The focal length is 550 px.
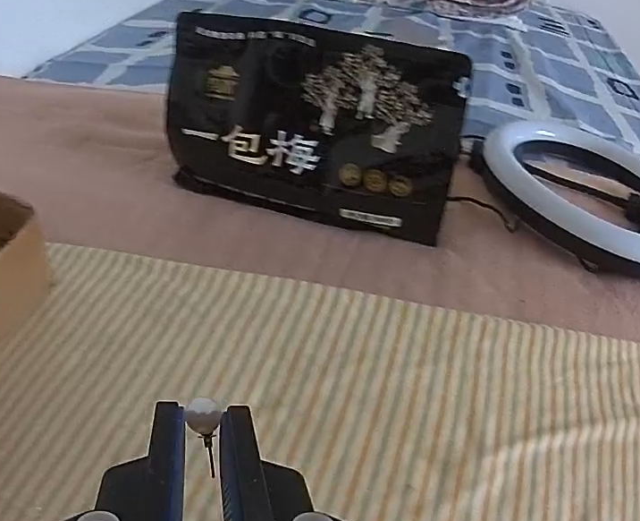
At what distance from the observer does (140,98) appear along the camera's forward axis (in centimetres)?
59.4

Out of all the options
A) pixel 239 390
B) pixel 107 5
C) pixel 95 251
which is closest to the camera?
pixel 239 390

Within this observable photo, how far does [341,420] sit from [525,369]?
5.18 inches

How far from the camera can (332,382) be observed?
323mm

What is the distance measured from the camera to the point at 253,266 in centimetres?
40.0

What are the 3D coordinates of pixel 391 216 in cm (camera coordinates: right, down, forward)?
(5.6, -3.4, 42.6)

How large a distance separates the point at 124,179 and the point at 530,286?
1.182ft

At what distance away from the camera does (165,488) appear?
0.260 ft

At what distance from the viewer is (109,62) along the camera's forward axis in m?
0.733

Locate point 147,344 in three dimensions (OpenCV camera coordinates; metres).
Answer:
(-0.108, 0.053, 0.330)

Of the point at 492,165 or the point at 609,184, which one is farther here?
the point at 609,184

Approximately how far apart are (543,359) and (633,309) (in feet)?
0.404

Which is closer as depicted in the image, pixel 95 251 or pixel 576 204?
pixel 95 251

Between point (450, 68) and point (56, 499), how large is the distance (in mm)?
373

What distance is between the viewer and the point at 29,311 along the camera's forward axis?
0.340m

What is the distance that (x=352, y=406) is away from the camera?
0.312m

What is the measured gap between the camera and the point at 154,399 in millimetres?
301

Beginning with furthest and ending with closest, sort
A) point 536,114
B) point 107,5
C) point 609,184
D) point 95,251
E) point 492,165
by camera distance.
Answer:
1. point 107,5
2. point 536,114
3. point 609,184
4. point 492,165
5. point 95,251

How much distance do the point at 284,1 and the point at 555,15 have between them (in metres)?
0.732

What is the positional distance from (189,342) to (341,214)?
0.165 meters

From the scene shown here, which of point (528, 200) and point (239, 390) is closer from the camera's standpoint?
point (239, 390)

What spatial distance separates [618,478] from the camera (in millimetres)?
282

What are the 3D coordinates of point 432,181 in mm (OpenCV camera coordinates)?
(85, -58, 402)
